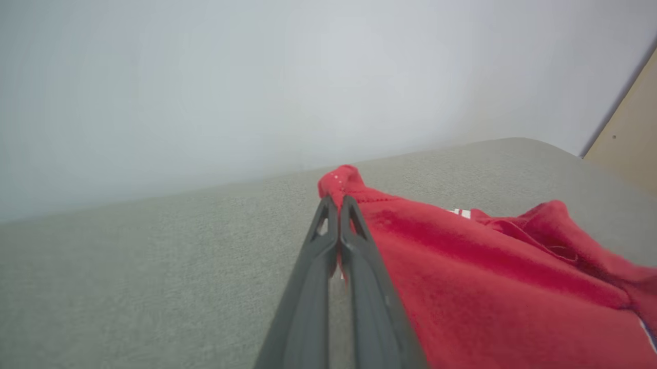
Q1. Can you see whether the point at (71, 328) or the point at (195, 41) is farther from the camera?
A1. point at (195, 41)

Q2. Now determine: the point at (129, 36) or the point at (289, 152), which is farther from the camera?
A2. point at (289, 152)

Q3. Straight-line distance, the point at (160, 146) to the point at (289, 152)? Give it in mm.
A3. 224

